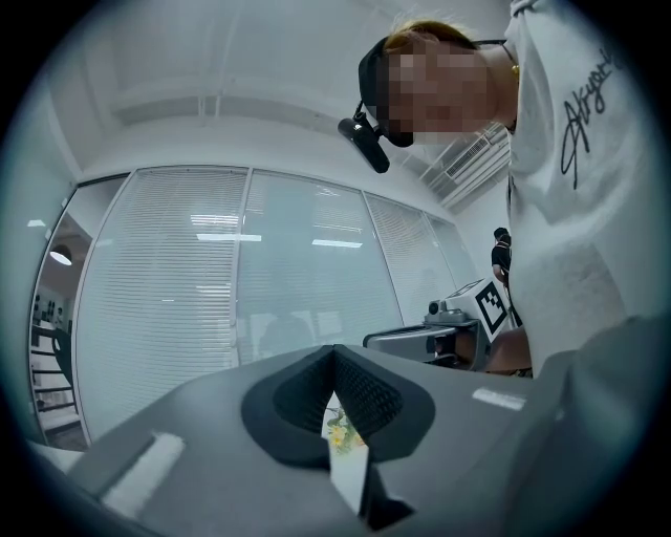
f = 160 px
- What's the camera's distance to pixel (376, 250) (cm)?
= 128.2
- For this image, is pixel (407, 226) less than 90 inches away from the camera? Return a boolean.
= true
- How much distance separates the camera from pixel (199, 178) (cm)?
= 88.6
